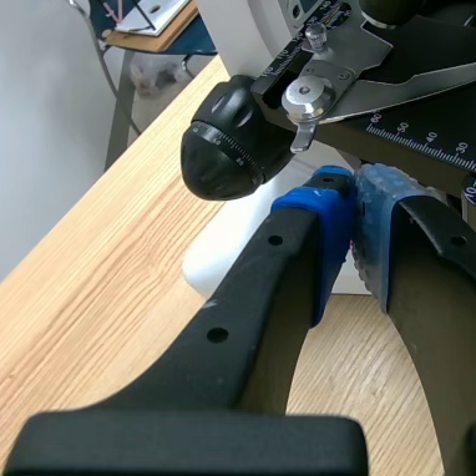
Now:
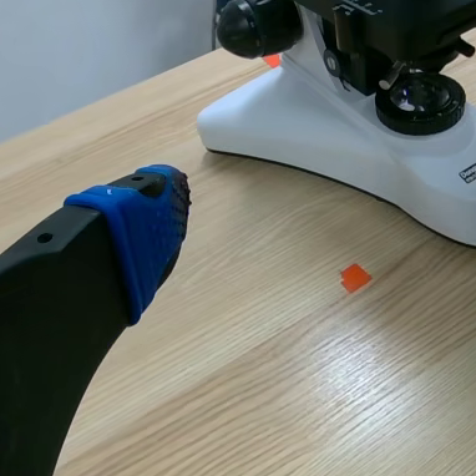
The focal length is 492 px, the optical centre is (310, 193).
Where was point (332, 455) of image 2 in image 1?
out of view
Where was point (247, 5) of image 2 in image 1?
[216, 131]
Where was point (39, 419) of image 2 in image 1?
on the gripper
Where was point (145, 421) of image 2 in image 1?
out of view
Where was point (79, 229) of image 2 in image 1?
on the gripper
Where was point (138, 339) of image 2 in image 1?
out of view
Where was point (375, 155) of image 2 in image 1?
hidden
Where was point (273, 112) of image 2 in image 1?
hidden
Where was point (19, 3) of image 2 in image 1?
out of view
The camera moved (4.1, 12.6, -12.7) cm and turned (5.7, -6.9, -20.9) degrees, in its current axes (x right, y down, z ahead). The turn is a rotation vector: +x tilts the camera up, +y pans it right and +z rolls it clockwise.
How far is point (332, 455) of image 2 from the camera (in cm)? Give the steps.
In image 1: out of view, so can't triangulate
Depth by eye ~ 27.5 cm
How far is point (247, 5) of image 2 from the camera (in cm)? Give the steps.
In image 1: (216, 131)
Lens distortion: small
With the camera's turn undone = (216, 131) rotated by (-5.7, 6.9, 20.9) degrees = (294, 162)
Parallax in y = 162 - 5 = 157 px
Pixels from centre = 162 - 193 = -31 px
Depth = (focal length * move down - pixels from centre * move ahead) / parallax = (492 * 12.6 - (-31) * (-12.7)) / 157 = (6199.2 - 393.7) / 157 = 5805.5 / 157 = 37.0 cm
